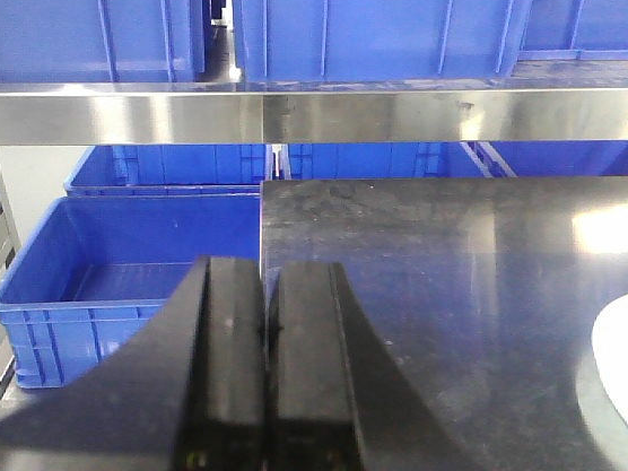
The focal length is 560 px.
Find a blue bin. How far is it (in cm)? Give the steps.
Position in the image: (338, 5)
Opposite edges: (234, 5), (529, 5)
Size in pixels = 529 - 234 = 295 px
Real size ≈ 31.7 cm
Distance = focal length · real size / size in pixels = 560 · 31.7 / 295 = 60.2 cm
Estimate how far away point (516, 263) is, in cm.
48.2
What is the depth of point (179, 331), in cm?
8.7
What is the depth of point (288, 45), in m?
0.62
